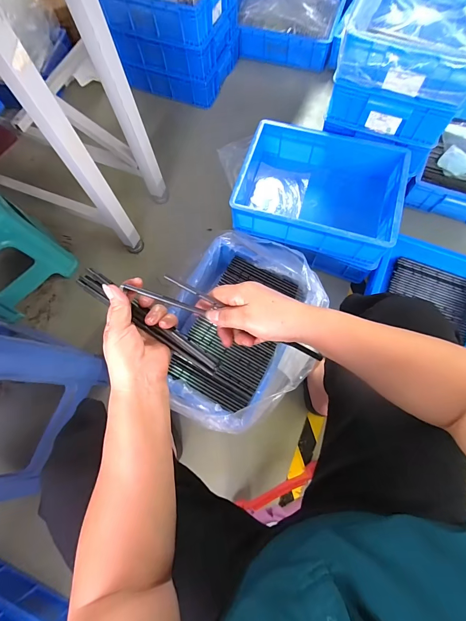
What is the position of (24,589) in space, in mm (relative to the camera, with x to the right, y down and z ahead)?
(-458, 613, 681)

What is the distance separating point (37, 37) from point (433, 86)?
1.367 meters

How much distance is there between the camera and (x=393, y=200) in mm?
793

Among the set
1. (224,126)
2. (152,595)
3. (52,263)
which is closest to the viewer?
(152,595)

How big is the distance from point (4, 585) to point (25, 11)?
1732 mm

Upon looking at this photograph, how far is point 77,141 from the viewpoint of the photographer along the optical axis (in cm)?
62.6

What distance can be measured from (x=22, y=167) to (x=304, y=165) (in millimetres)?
980

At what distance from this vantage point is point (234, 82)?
4.033 feet

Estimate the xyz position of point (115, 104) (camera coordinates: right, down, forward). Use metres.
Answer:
(-0.274, -0.479, 0.721)

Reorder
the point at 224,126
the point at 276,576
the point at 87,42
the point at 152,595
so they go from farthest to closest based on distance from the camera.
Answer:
the point at 224,126 → the point at 87,42 → the point at 152,595 → the point at 276,576

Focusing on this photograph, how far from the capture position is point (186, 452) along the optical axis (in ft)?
2.613

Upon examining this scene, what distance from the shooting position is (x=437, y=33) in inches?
32.41

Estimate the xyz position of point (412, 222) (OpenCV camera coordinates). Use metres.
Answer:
(0.625, -0.306, 1.079)

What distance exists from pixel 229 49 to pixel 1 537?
171.5cm

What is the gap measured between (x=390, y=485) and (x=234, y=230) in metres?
0.679

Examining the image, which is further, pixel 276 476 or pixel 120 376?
pixel 276 476

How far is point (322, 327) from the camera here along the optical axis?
333 mm

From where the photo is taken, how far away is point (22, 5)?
3.569 feet

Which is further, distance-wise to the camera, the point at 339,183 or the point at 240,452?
the point at 339,183

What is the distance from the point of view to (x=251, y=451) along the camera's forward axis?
78.2 centimetres

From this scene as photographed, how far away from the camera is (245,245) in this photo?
84.7 centimetres

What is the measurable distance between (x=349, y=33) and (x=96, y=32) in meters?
0.534

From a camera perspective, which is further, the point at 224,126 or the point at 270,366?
the point at 224,126
